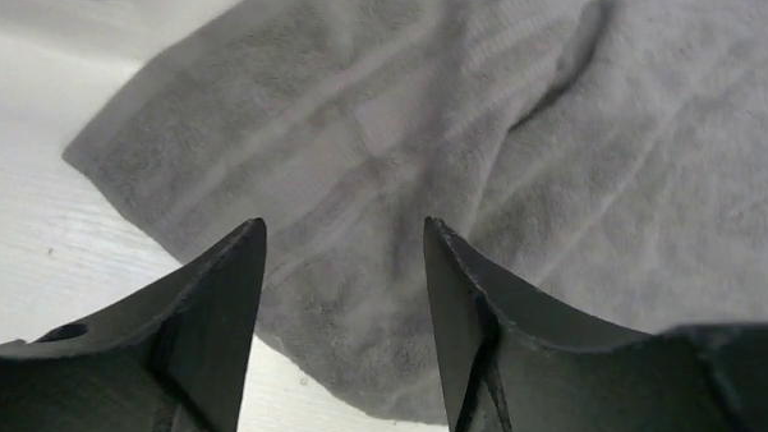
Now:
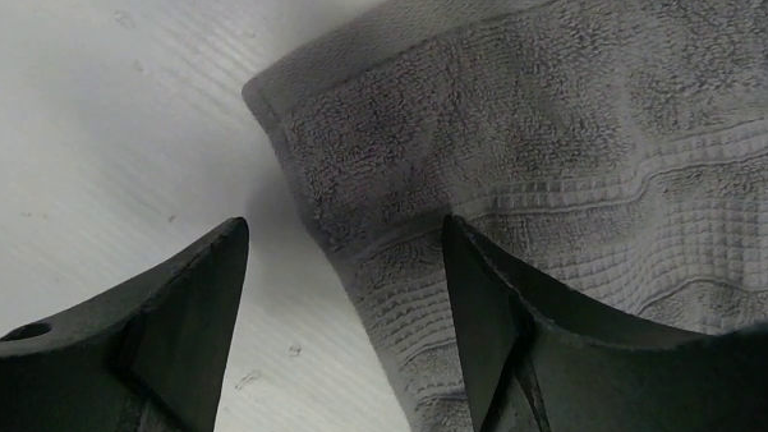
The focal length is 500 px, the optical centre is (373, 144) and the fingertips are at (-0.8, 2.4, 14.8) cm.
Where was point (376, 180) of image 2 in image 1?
[155, 177]
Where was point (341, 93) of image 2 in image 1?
[119, 139]
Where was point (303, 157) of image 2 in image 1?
[111, 181]
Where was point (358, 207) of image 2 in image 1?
[151, 196]
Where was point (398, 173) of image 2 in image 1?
[166, 169]
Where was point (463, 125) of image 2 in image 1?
[189, 132]
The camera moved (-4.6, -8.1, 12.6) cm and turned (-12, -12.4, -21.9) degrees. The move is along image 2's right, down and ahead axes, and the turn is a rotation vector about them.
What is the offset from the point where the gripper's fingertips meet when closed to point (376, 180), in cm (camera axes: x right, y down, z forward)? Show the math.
In image 1: (155, 177)
Lens distortion: small
Without the rotation = (155, 177) rotated by (12, 12.4, 21.9) degrees = (292, 14)
Disparity in y = 14 − 180 = -166 px
Pixels from centre = 14 − 144 = -130 px
Depth = (focal length × move down − pixels from centre × move ahead) / disparity = (500 × (-8.1) − (-130) × 12.6) / (-166) = (-4050 − (-1638)) / (-166) = -2412 / (-166) = 14.5 cm
Right of the camera = (x − centre x) × depth / focal length = (376 − 373) × 14.5 / 500 = 0.1 cm
Down from the camera = (y − centre y) × depth / focal length = (180 − 144) × 14.5 / 500 = 1.0 cm
From the fingertips = (right, down, depth) − fingertips = (0.1, 1.0, 14.5) − (-0.8, 2.4, 14.8) = (0.9, -1.4, -0.3) cm
Would the fingertips close on that exact spot? maybe
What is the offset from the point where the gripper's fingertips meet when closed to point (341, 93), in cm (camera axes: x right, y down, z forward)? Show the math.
In image 1: (119, 139)
Lens distortion: small
Without the rotation = (119, 139) rotated by (12, 12.4, 21.9) degrees = (272, -33)
Disparity in y = -33 − 93 = -126 px
Pixels from centre = -33 − 144 = -177 px
Depth = (focal length × move down − pixels from centre × move ahead) / disparity = (500 × (-8.1) − (-177) × 12.6) / (-126) = (-4050 − (-2230.2)) / (-126) = -1819.8 / (-126) = 14.4 cm
Right of the camera = (x − centre x) × depth / focal length = (341 − 373) × 14.4 / 500 = -0.9 cm
Down from the camera = (y − centre y) × depth / focal length = (93 − 144) × 14.4 / 500 = -1.5 cm
From the fingertips = (right, down, depth) − fingertips = (-0.9, -1.5, 14.4) − (-0.8, 2.4, 14.8) = (-0.1, -3.9, -0.4) cm
Would the fingertips close on that exact spot? no
